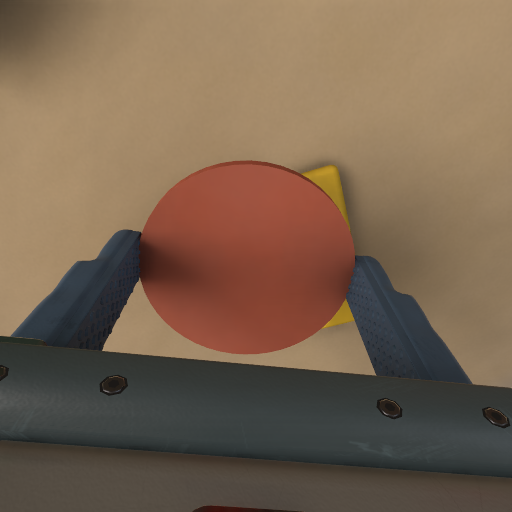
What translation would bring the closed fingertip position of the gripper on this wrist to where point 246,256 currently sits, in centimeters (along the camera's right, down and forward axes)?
(0.0, -0.3, -0.8)

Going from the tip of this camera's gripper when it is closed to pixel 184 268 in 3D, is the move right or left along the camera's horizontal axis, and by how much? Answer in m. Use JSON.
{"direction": "left", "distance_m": 0.026}

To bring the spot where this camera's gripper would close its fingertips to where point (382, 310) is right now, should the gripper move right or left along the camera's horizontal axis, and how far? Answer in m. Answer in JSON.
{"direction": "right", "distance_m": 0.046}

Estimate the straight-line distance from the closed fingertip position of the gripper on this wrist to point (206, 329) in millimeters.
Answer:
37

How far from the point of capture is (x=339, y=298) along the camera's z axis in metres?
0.166

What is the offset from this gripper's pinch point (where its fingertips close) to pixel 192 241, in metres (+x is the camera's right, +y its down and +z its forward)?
(-0.022, -0.009, -0.011)

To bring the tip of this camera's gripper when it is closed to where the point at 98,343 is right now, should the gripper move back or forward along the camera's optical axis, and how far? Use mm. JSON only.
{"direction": "back", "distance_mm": 47}

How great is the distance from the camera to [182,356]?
255 millimetres

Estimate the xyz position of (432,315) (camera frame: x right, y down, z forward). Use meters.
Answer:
(0.112, 0.038, 0.242)

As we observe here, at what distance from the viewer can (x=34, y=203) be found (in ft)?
0.666

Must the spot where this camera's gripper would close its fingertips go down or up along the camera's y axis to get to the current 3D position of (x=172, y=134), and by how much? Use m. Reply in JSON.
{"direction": "up", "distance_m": 0.063}

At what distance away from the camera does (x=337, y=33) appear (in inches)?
6.64

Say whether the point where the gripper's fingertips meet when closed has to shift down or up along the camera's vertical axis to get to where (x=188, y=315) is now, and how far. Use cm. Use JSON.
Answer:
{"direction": "down", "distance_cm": 2.3}

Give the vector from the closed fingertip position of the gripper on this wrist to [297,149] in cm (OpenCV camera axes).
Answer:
(2.5, -5.7, 2.8)

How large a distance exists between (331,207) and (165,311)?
84 mm

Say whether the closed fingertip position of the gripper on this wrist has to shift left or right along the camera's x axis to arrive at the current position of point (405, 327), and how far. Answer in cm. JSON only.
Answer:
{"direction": "right", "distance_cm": 5.0}

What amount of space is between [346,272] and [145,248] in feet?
0.273

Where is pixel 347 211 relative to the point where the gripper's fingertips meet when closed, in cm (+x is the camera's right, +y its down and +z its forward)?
(5.4, -2.8, 4.4)

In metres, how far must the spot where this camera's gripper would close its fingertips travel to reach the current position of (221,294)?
0.017

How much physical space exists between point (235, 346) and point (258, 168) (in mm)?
84
